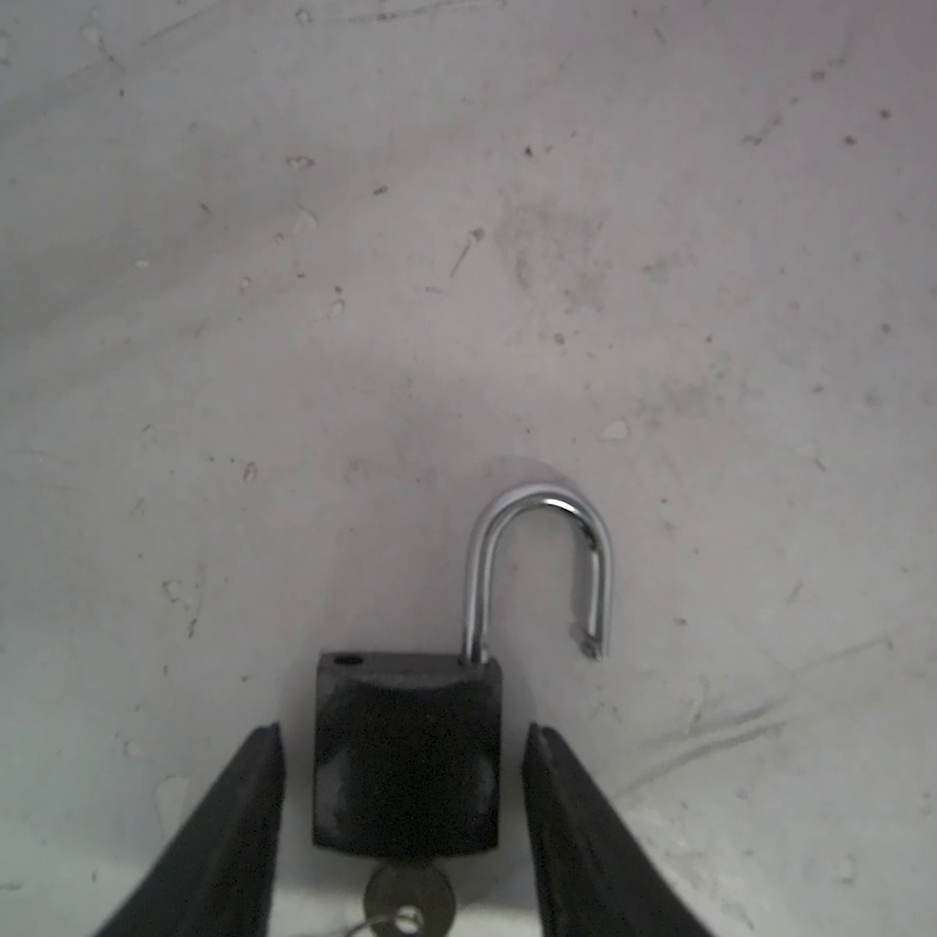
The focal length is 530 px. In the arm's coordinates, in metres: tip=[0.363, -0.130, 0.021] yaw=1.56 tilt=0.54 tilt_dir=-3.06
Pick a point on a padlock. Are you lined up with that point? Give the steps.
Padlock: at (406, 710)
Where the gripper would land: (407, 766)
Offset right in the picture: about 0.000 m
Offset up in the picture: about 0.012 m
Picture right, in the arm's axes = (cos(yaw), sin(yaw)) = (cos(1.56), sin(1.56)) = (0.011, 1.000)
Picture up, in the arm's axes = (-sin(yaw), cos(yaw)) = (-1.000, 0.011)
Move = offset right * picture right + offset up * picture up = 0.000 * (0.011, 1.000) + 0.012 * (-1.000, 0.011) = (-0.012, 0.000) m
Target = tip + move = (0.363, -0.130) + (-0.012, 0.000) = (0.351, -0.130) m
Distance to move = sqrt((-0.012)^2 + 0.000^2) = 0.012 m
Lined up (within 0.02 m)? 0.012 < 0.02, so yes
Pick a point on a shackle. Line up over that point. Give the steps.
Shackle: at (531, 496)
Where the gripper would land: (407, 766)
Offset right in the picture: about 0.024 m
Offset up in the picture: about 0.045 m
Picture right, in the arm's axes = (cos(yaw), sin(yaw)) = (cos(1.56), sin(1.56)) = (0.011, 1.000)
Picture up, in the arm's axes = (-sin(yaw), cos(yaw)) = (-1.000, 0.011)
Move = offset right * picture right + offset up * picture up = 0.024 * (0.011, 1.000) + 0.045 * (-1.000, 0.011) = (-0.045, 0.024) m
Target = tip + move = (0.363, -0.130) + (-0.045, 0.024) = (0.318, -0.106) m
Distance to move = sqrt((-0.045)^2 + 0.024^2) = 0.051 m
Lined up to begin with (within 0.02 m)? 0.051 >= 0.02, so no
